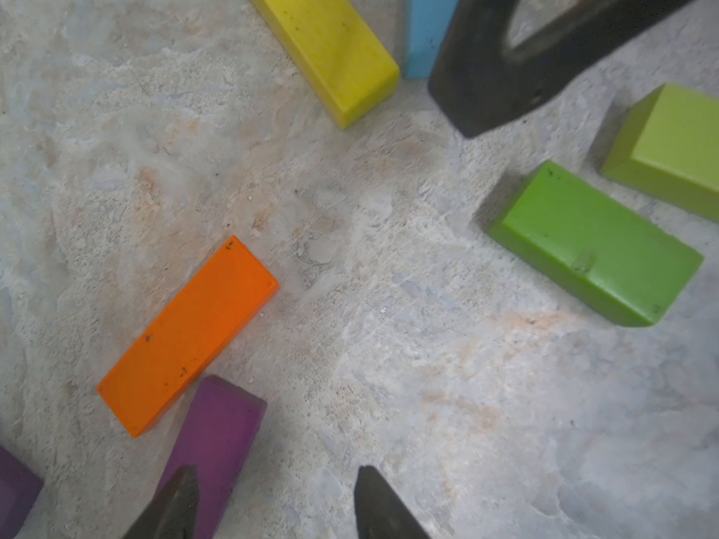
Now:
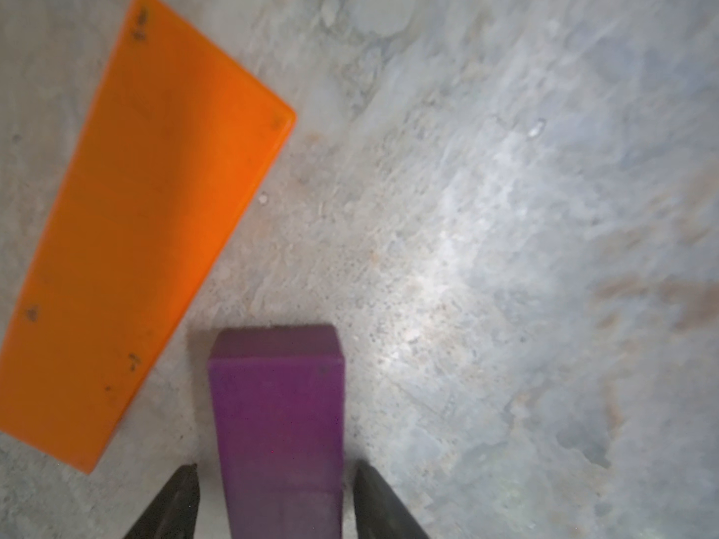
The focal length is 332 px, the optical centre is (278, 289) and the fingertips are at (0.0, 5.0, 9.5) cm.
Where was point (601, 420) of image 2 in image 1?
[440, 490]
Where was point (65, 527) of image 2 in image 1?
[88, 501]
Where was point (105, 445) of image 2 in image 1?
[152, 419]
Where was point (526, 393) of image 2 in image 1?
[392, 457]
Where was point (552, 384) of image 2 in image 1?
[407, 454]
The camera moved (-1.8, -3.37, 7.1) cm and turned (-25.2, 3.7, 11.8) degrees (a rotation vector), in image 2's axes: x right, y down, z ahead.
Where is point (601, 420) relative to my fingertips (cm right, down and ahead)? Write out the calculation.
Match in image 1: (440, 490)
Lens distortion: small
With the camera's turn undone = (440, 490) rotated by (25.2, -3.7, -11.8) degrees = (415, 294)
Parallax in x = 415 - 601 = -186 px
Pixels from centre = 415 - 278 = 137 px
Depth = (focal length * move right - pixels from centre * move ahead) / parallax = (332 * (-1.8) - 137 * 7.1) / (-186) = (-597.6 - 972.7) / (-186) = -1570.3 / (-186) = 8.4 cm
Right of the camera ~ 8.3 cm
Down from the camera ~ 3.1 cm
From the fingertips = (right, down, depth) - fingertips = (8.3, 3.1, 8.4) - (0.0, 5.0, 9.5) = (8.3, -1.9, -1.1) cm
Would the fingertips close on that exact spot? no
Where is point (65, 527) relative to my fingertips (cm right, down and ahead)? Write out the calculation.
Match in image 1: (88, 501)
Lens distortion: small
With the camera's turn undone = (88, 501) rotated by (25.2, -3.7, -11.8) degrees = (122, 366)
Parallax in y = 366 - 527 = -161 px
Pixels from centre = 366 - 289 = 77 px
Depth = (focal length * move down - pixels from centre * move ahead) / parallax = (332 * (-3.37) - 77 * 7.1) / (-161) = (-1118.84 - 546.7) / (-161) = -1665.54 / (-161) = 10.3 cm
Right of the camera ~ -6.6 cm
Down from the camera ~ 6.9 cm
From the fingertips = (right, down, depth) - fingertips = (-6.6, 6.9, 10.3) - (0.0, 5.0, 9.5) = (-6.6, 1.9, 0.8) cm
Would the fingertips close on that exact spot? no
